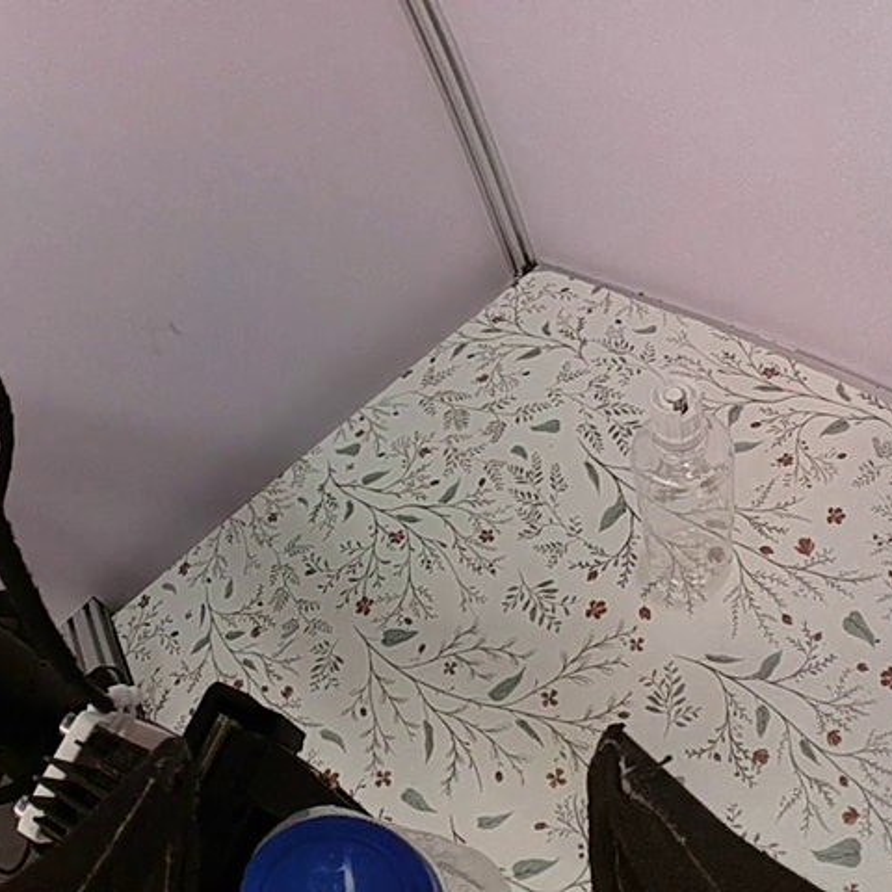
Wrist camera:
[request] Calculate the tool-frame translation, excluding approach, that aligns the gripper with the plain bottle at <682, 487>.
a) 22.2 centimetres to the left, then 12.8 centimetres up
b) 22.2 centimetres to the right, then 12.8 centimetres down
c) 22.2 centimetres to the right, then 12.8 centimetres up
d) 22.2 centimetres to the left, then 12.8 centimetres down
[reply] b) 22.2 centimetres to the right, then 12.8 centimetres down
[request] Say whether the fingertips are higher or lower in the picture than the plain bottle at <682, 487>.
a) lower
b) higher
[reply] a) lower
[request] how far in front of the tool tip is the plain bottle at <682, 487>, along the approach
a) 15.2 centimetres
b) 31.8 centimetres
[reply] b) 31.8 centimetres
